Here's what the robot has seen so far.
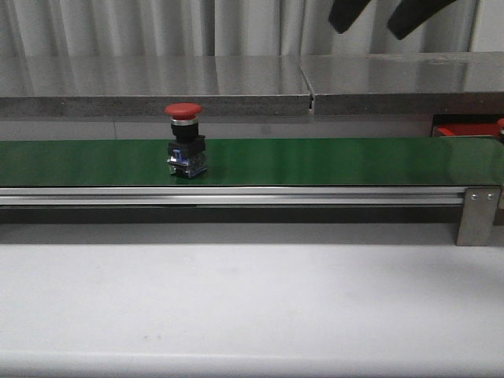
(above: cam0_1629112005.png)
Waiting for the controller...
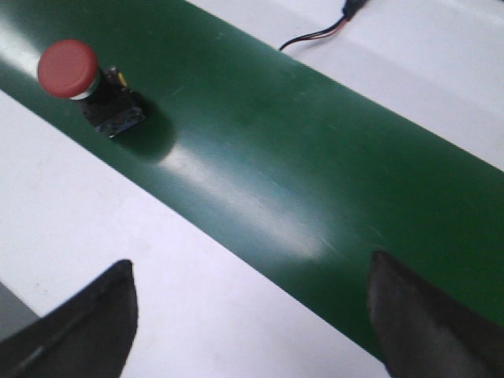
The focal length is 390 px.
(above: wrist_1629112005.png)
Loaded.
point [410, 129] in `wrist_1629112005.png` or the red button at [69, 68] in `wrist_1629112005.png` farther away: point [410, 129] in `wrist_1629112005.png`
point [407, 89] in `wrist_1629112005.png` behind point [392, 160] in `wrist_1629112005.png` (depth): 8.0 centimeters
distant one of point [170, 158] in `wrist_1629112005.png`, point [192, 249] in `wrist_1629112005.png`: point [192, 249] in `wrist_1629112005.png`
